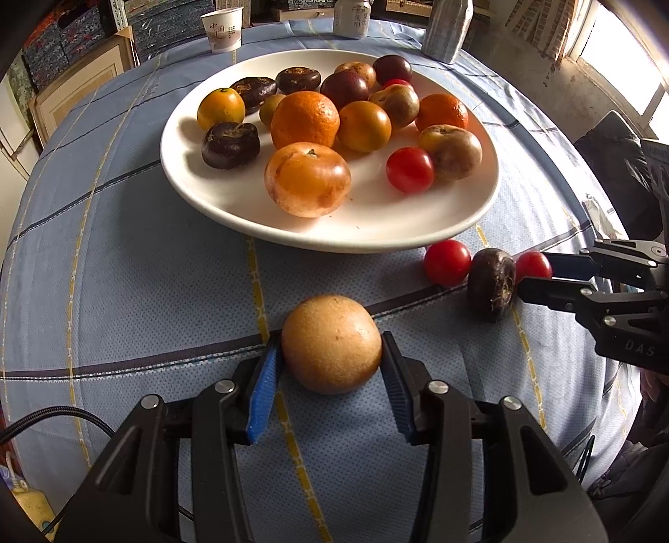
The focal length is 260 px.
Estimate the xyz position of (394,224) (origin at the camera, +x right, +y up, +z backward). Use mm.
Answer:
(36, 29, -142)

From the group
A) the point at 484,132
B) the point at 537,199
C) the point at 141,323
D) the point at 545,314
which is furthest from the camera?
the point at 537,199

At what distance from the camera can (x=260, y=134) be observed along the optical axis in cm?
16.9

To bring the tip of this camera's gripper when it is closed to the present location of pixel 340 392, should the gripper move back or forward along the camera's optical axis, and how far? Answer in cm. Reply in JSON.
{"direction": "back", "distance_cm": 2.7}

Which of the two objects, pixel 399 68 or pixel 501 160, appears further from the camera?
pixel 501 160

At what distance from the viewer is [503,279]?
11.8cm

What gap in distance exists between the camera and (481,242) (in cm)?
16.0

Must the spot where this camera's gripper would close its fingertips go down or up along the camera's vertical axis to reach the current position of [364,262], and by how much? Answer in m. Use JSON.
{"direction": "up", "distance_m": 0.042}

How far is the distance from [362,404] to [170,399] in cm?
10.3

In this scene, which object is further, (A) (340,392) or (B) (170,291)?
(B) (170,291)

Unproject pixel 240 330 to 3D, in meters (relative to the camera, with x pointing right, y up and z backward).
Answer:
(-0.047, -0.029, -0.126)

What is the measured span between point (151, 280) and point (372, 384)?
14.2cm

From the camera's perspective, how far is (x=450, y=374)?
0.407 feet

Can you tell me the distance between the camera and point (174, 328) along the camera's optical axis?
12.3 cm

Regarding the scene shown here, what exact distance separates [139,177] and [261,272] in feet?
0.493

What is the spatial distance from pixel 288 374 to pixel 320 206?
0.275ft

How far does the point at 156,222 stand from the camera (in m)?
0.146

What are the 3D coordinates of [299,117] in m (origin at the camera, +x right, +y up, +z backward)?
(-0.017, 0.088, -0.123)

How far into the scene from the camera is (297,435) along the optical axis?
0.108m

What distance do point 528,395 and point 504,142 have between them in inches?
10.48

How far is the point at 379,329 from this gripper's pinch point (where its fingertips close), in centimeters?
2.7

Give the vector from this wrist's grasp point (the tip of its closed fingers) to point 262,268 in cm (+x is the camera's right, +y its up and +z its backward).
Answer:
(-3.8, 3.9, -0.9)

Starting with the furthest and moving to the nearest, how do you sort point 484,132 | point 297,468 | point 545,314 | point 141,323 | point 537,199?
point 537,199 → point 484,132 → point 545,314 → point 141,323 → point 297,468

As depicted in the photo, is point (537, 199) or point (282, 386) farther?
point (537, 199)

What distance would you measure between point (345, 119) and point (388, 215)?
69 millimetres

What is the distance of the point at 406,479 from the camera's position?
0.329 ft

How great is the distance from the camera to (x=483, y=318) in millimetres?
123
